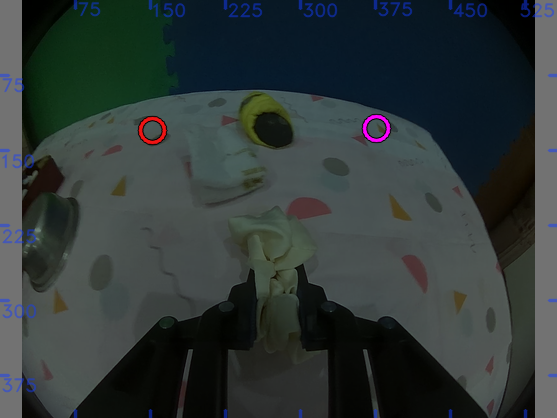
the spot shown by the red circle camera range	22.8 centimetres
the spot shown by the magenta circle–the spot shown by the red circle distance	35.2 centimetres
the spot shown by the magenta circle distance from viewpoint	27.5 centimetres
